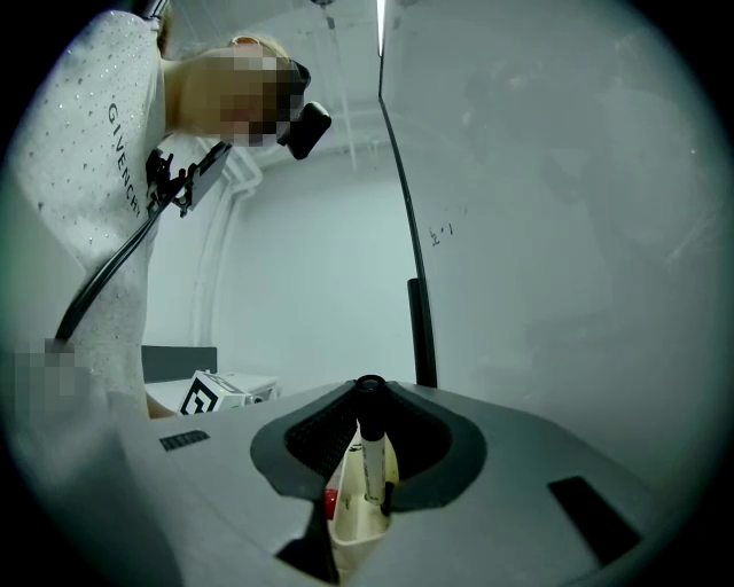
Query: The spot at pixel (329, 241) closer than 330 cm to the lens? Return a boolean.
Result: true
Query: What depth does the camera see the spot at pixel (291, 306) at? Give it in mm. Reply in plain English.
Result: In camera coordinates, the spot at pixel (291, 306) has a depth of 1628 mm.
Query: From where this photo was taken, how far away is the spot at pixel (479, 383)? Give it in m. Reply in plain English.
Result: The estimated depth of the spot at pixel (479, 383) from the camera is 0.105 m.
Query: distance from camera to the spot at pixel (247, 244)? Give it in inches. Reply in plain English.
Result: The camera sees the spot at pixel (247, 244) at a depth of 71.7 in.
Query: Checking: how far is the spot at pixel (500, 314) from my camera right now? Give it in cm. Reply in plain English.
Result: Along the camera's viewing axis, the spot at pixel (500, 314) is 8.7 cm out.
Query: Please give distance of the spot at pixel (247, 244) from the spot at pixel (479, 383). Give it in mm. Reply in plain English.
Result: The 3D distance between the spot at pixel (247, 244) and the spot at pixel (479, 383) comes to 2416 mm.
